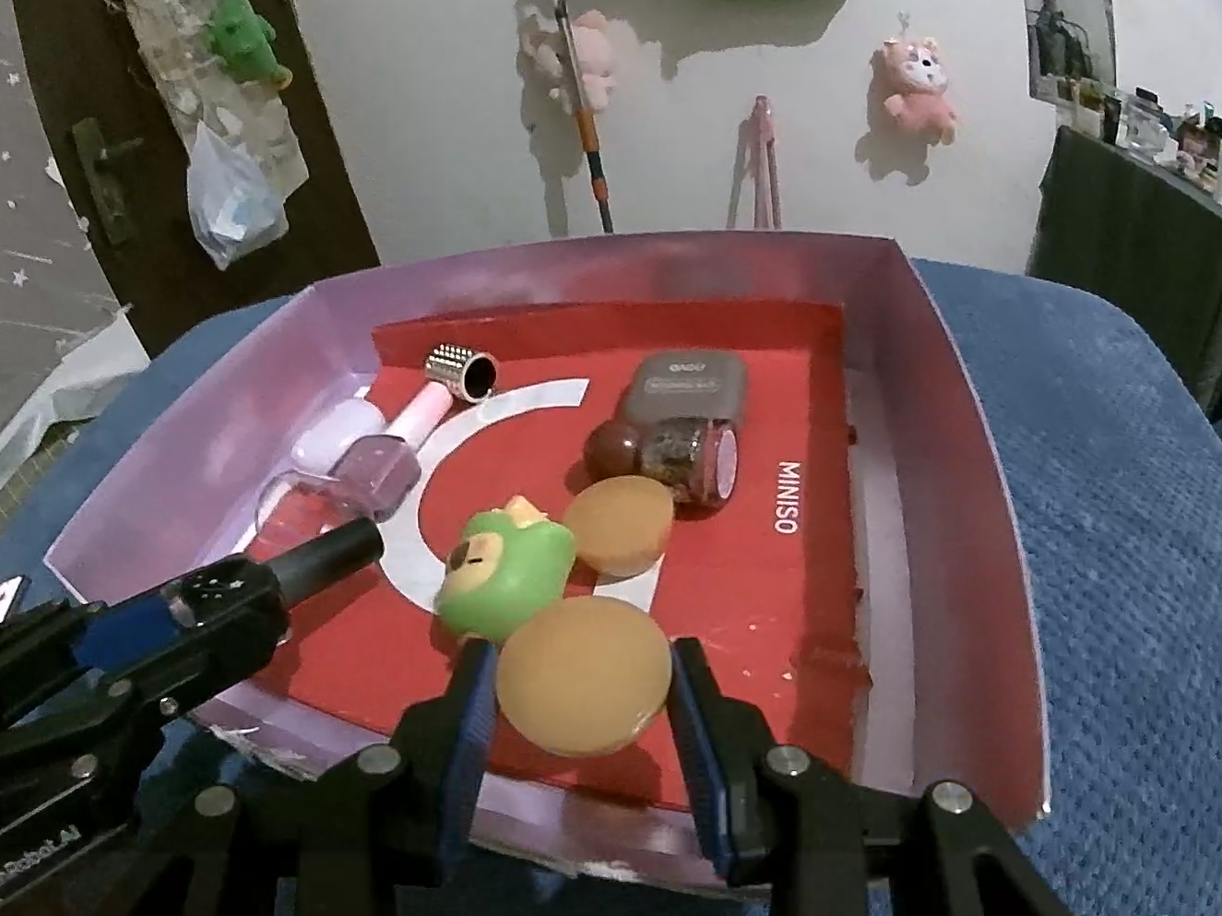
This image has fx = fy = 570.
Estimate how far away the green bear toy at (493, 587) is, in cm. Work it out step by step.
Physical span ≈ 4.3 cm
Opposite edges: (460, 635), (545, 515)
Span in pixels = sqrt((545 - 460)^2 + (635 - 515)^2) = 147 px
Distance = focal length * physical span / span in pixels = 570 * 4.3 / 147 = 16.7 cm
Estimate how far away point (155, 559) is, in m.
0.21
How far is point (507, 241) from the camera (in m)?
1.37
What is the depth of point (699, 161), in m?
1.11
